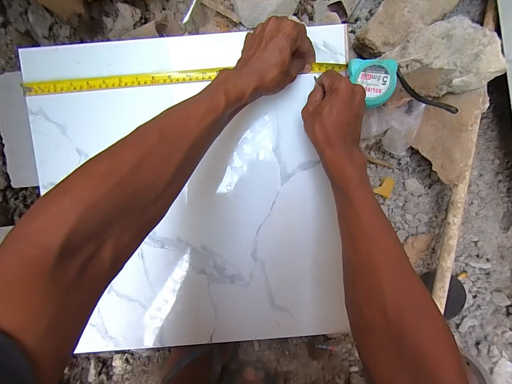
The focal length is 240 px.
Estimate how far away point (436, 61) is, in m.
0.341
